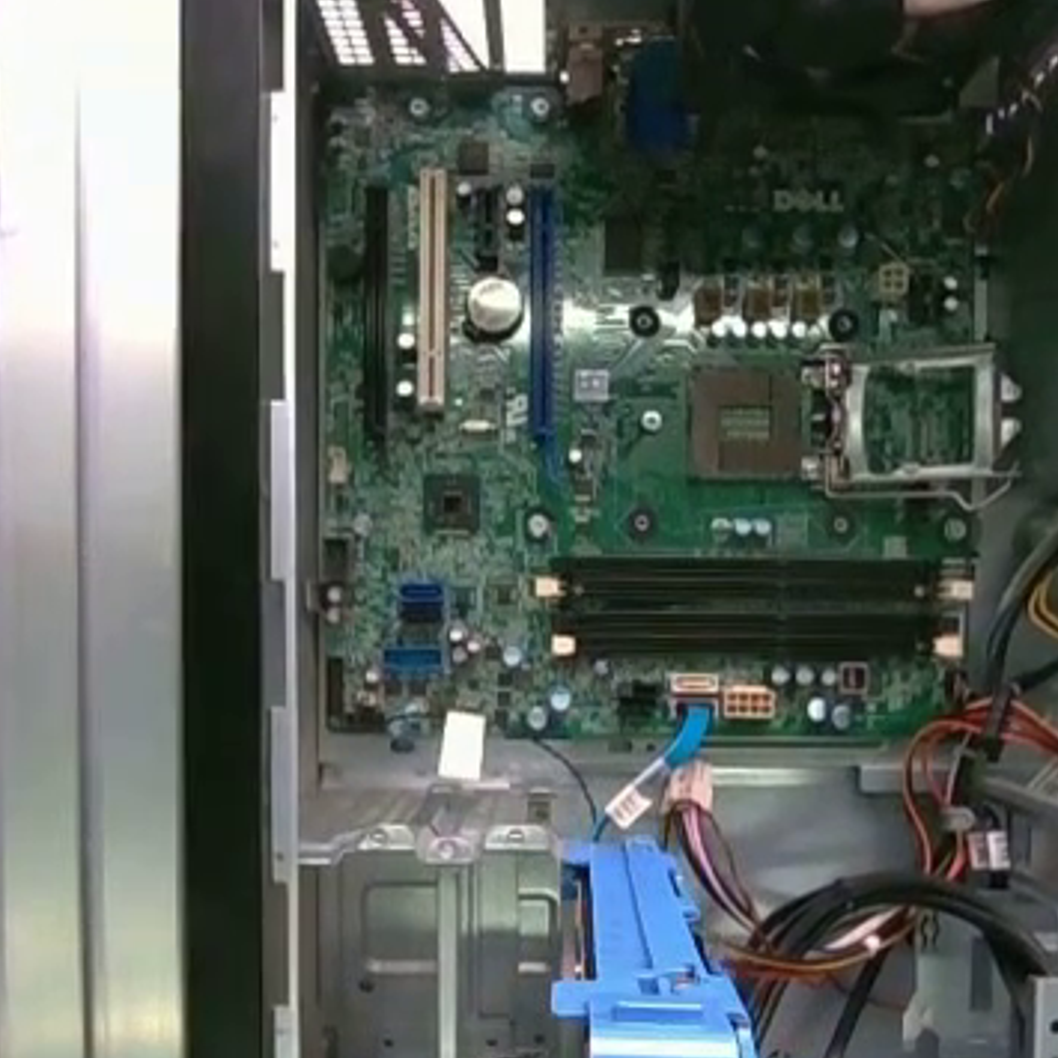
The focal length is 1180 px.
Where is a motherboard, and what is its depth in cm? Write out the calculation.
Position in the image: (660, 409)
Opposite edges: (657, 105), (657, 734)
Span in pixels = 734 - 105 = 629 px
Physical span: about 23.0 cm
Distance = focal length * physical span / span in pixels = 1180 * 23.0 / 629 = 43.1 cm
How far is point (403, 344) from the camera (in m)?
0.432
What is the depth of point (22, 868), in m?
0.466
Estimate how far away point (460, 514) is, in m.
0.441
